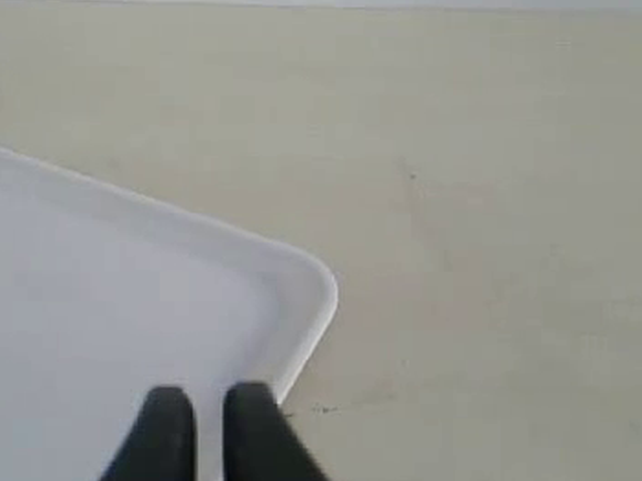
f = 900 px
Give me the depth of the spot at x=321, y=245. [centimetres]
Approx. 42.9 centimetres
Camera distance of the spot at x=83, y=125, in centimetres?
Approx. 49.9 centimetres
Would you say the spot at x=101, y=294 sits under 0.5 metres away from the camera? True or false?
True
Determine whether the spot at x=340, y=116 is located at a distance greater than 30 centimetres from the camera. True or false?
True
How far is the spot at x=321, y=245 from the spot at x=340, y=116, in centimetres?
Approx. 12.7 centimetres
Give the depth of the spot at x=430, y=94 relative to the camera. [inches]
Approx. 22.1 inches
